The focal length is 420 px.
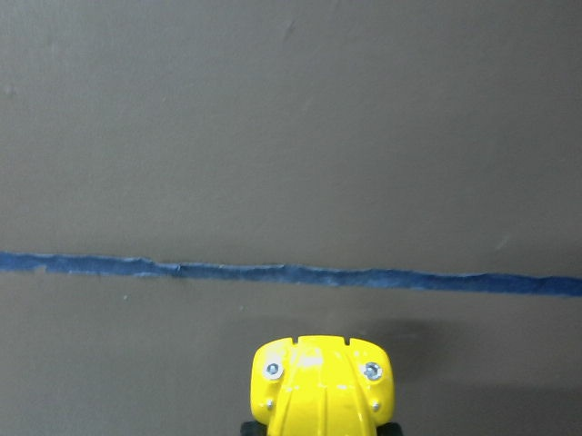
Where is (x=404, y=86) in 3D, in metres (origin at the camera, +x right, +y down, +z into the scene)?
(0.048, -0.057, 0.179)

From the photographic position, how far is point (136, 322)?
0.21m

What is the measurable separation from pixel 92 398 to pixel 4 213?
4.21 inches

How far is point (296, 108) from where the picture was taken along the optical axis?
184mm

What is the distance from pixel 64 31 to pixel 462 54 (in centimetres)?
16.9

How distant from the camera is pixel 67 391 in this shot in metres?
0.23

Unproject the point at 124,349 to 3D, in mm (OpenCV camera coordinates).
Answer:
(-86, 67, 218)

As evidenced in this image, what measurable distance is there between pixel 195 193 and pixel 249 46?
69 millimetres

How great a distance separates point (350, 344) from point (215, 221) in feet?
0.29

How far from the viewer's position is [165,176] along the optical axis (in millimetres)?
194

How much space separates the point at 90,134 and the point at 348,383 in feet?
0.50

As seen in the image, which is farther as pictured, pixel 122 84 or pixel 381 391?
pixel 122 84

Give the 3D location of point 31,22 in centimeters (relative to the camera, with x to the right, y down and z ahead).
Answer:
(-11.1, -8.5, 18.0)

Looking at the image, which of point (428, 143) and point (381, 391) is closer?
point (381, 391)

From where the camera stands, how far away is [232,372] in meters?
0.22

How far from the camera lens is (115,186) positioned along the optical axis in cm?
19.7

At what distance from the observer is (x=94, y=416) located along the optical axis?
230mm

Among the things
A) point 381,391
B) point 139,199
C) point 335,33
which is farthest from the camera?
point 139,199

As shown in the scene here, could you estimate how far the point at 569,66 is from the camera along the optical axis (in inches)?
6.85

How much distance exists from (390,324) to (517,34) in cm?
13.9

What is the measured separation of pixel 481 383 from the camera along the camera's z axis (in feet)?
0.70

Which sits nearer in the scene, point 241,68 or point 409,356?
point 241,68

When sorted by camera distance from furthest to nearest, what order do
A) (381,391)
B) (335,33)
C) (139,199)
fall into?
(139,199) → (335,33) → (381,391)
